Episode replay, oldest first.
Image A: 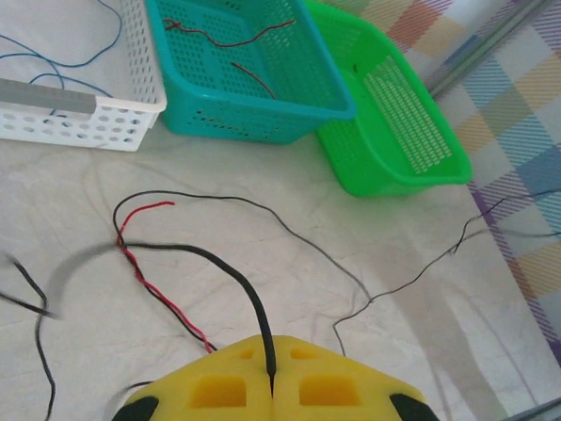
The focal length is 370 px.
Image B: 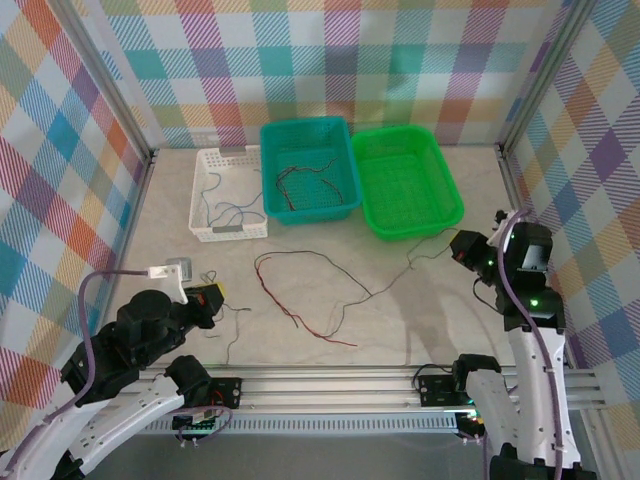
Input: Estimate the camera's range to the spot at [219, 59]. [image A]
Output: 566 mm.
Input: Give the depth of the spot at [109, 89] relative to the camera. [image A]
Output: 426 mm.
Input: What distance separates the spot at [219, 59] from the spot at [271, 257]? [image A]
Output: 326 mm.
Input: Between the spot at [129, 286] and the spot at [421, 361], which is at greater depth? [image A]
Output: The spot at [421, 361].
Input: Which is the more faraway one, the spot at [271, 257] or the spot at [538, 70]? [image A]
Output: The spot at [538, 70].
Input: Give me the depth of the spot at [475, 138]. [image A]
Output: 903 mm.
